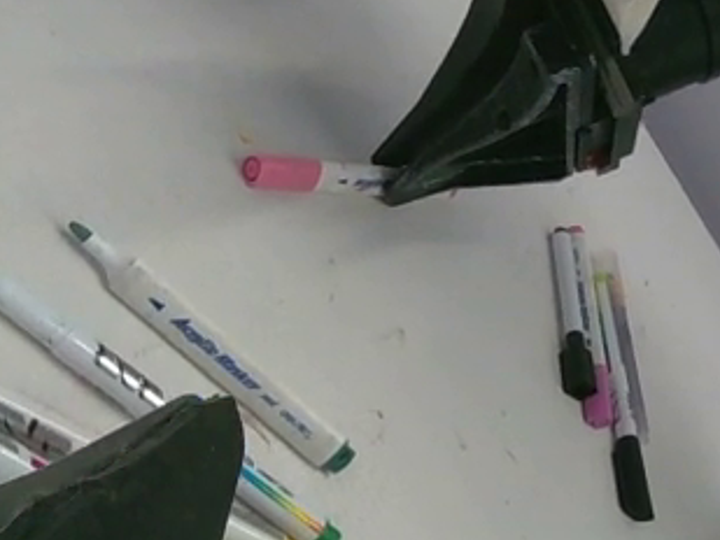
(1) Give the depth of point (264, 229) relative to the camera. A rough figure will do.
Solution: It's 34 centimetres away.
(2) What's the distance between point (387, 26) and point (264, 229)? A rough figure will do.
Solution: Somewhere around 18 centimetres.
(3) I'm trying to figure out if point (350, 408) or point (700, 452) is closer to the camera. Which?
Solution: Point (350, 408) is nearer the lens.
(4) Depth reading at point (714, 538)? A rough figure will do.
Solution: Close to 45 centimetres.
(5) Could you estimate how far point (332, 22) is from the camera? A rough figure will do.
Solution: Its depth is about 44 centimetres.
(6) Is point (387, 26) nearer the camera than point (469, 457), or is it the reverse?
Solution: Point (469, 457).
